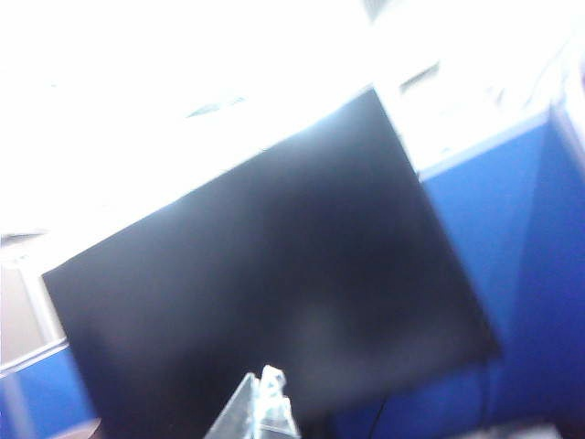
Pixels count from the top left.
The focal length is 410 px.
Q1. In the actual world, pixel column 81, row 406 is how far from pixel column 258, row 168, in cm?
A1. about 69.5 centimetres

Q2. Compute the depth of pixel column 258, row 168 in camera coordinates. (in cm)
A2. about 56.3 centimetres

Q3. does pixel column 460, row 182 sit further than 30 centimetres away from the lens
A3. yes

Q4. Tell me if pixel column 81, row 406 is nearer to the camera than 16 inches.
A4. no

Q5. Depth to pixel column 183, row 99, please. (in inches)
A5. about 100.8 inches

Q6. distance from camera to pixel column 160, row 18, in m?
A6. about 2.380 metres

